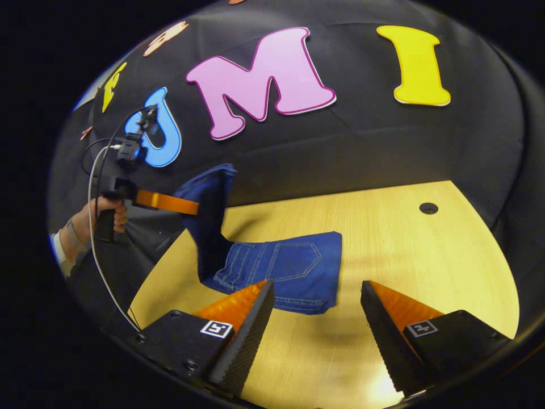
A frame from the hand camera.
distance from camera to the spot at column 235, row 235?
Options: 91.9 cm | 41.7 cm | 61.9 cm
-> 61.9 cm
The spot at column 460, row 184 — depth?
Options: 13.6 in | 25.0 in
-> 13.6 in
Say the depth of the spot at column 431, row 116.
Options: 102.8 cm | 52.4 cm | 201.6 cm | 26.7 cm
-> 26.7 cm
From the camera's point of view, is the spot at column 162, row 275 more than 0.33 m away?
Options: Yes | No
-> Yes
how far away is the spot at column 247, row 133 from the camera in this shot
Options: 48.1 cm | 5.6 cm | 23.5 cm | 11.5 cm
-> 48.1 cm
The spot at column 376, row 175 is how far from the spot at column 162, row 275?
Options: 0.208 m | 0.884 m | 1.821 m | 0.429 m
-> 0.884 m
